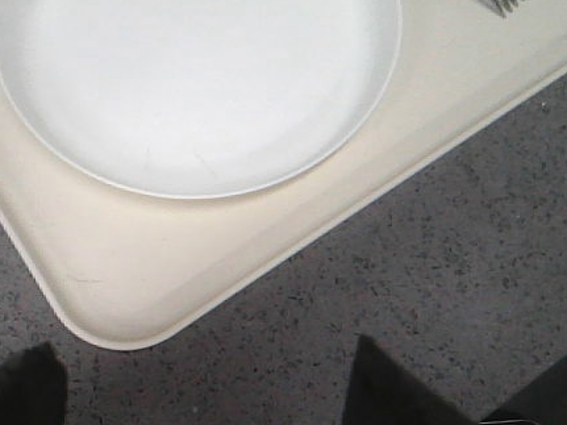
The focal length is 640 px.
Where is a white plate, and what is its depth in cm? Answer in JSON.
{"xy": [179, 80], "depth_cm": 30.7}
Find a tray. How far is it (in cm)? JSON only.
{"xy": [129, 266], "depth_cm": 27.9}
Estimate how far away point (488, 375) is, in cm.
26.0
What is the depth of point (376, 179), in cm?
28.8
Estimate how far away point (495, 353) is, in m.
0.263
